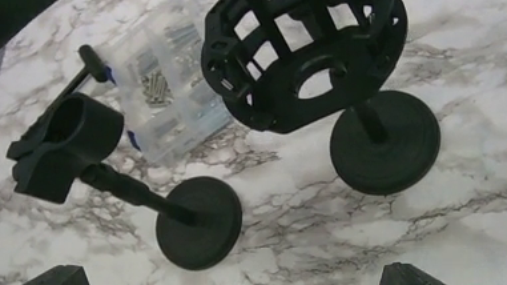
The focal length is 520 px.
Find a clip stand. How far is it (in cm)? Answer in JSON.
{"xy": [385, 141], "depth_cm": 51.4}
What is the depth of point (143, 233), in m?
0.645
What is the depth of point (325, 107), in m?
0.267
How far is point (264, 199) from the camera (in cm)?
57.9
